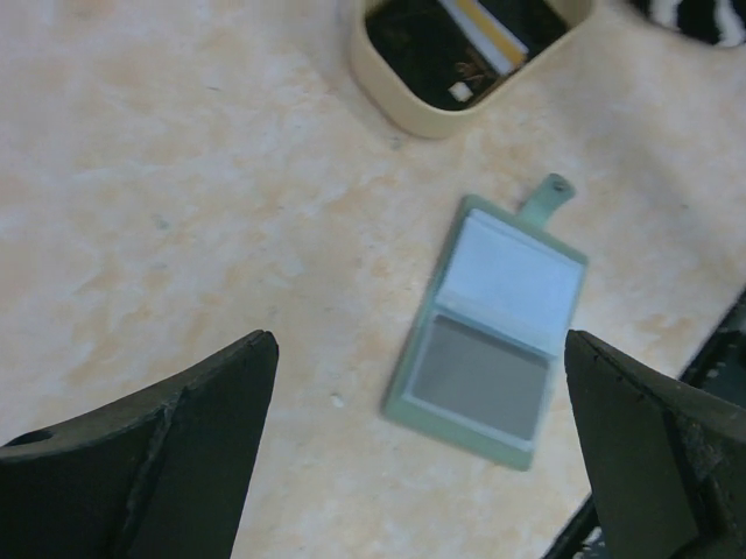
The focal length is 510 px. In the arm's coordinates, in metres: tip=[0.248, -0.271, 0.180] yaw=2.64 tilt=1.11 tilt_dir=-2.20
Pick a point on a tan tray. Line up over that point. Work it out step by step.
Tan tray: at (426, 121)
Going straight down, the gripper lands at: (351, 371)
Error right in the picture: about 0.038 m
Error up in the picture: about 0.154 m
Picture right, in the arm's axes = (cos(yaw), sin(yaw)) = (cos(2.64), sin(2.64)) = (-0.877, 0.481)
Picture up, in the arm's axes = (-sin(yaw), cos(yaw)) = (-0.481, -0.877)
Move = error right * picture right + error up * picture up = 0.038 * (-0.877, 0.481) + 0.154 * (-0.481, -0.877) = (-0.107, -0.117) m
Target = tip + move = (0.248, -0.271) + (-0.107, -0.117) = (0.141, -0.388) m
Length of the move = sqrt((-0.107)^2 + (-0.117)^2) = 0.159 m
Lined up already (within 0.02 m)? 0.159 >= 0.02, so no
